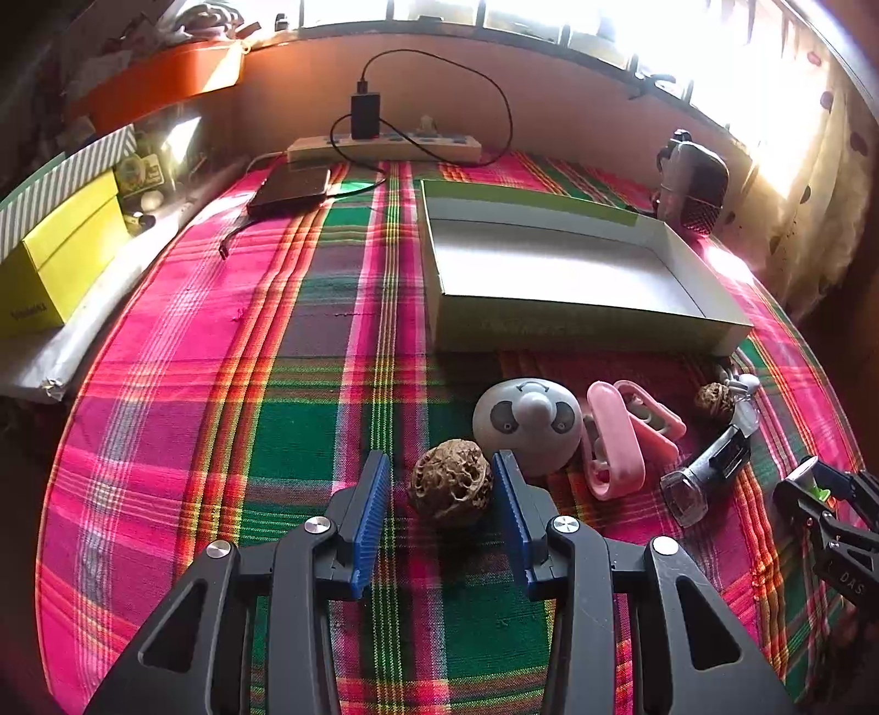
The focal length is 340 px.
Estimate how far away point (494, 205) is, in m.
0.25
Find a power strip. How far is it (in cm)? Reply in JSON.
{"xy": [389, 147], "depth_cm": 35.8}
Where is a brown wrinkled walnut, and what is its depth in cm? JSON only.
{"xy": [450, 482], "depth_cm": 10.1}
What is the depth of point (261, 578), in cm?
6.1
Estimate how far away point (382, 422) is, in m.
0.14
